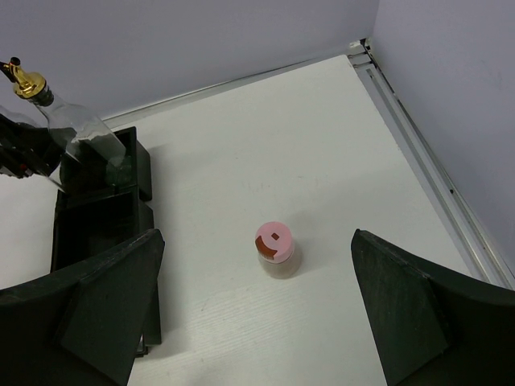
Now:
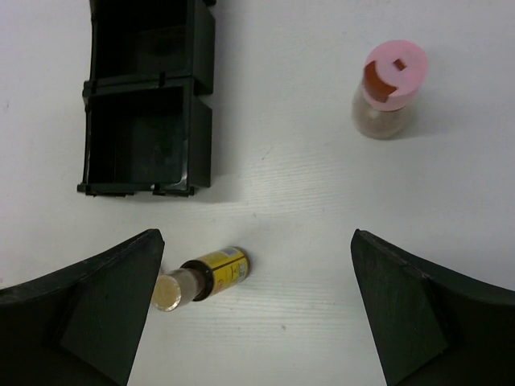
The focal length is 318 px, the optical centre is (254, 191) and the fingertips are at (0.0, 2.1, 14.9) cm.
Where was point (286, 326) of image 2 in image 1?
out of view
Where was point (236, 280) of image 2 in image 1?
out of view
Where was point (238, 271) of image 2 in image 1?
out of view
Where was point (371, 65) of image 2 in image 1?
[259, 238]
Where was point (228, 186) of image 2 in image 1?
[177, 340]
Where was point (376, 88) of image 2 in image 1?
[266, 252]
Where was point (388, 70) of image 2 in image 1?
[270, 240]
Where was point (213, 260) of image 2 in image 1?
out of view
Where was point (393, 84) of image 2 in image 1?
[274, 248]
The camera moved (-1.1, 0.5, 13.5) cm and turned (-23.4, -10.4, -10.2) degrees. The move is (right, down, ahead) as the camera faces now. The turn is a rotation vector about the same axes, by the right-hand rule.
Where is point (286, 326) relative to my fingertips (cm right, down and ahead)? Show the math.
Match in image 1: out of view, so can't triangulate
Estimated depth ≈ 35.5 cm
Right of the camera = (x - centre x) * depth / focal length = (286 - 254) * 35.5 / 318 = 3.6 cm
Down from the camera = (y - centre y) * depth / focal length = (326 - 191) * 35.5 / 318 = 15.1 cm
Offset = (right, down, depth) - fingertips = (3.6, 15.1, 35.5) - (0.0, 2.1, 14.9) = (3.6, 13.0, 20.6) cm
Between the fingers? no
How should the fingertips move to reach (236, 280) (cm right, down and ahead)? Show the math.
Match in image 1: out of view, so can't triangulate
Estimated depth ≈ 33.2 cm
Right of the camera = (x - centre x) * depth / focal length = (236 - 254) * 33.2 / 318 = -1.9 cm
Down from the camera = (y - centre y) * depth / focal length = (280 - 191) * 33.2 / 318 = 9.3 cm
Offset = (right, down, depth) - fingertips = (-1.9, 9.3, 33.2) - (0.0, 2.1, 14.9) = (-1.9, 7.2, 18.3) cm
Between the fingers? no
